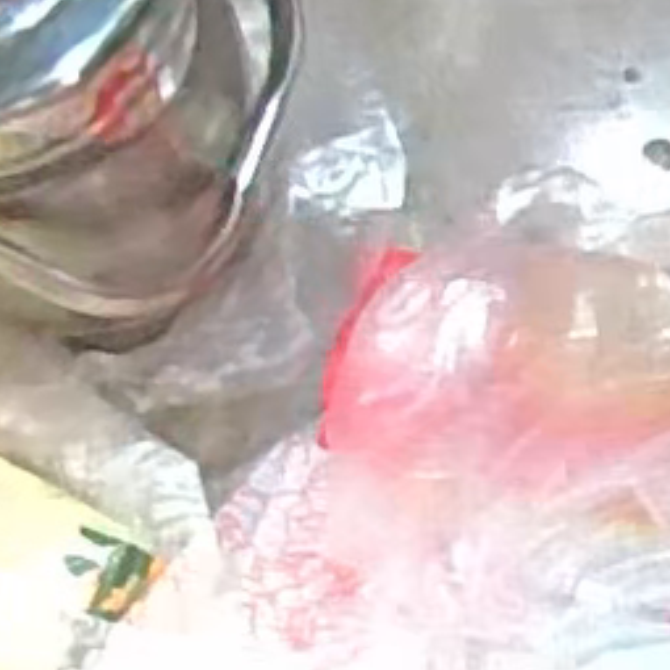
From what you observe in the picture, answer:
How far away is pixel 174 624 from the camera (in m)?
0.62

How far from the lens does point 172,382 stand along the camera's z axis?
2.079ft

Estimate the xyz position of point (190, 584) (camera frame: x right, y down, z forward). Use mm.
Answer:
(-53, 92, 619)

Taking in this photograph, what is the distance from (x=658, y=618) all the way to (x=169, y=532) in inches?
7.36

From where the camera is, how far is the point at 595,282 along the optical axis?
20.95 inches

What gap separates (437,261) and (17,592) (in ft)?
0.61

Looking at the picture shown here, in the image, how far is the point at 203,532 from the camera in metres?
0.62

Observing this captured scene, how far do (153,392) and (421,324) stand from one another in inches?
4.62

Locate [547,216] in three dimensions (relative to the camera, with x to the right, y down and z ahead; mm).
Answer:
(82, -46, 645)

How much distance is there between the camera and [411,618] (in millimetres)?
624

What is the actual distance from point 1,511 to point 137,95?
15.6cm

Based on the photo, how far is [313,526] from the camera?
2.038ft

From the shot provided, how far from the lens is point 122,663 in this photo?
23.92 inches

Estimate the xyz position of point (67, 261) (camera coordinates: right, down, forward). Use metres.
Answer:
(-0.094, -0.026, 0.590)

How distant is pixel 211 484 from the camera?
0.67 metres

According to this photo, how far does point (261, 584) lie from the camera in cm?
61.4
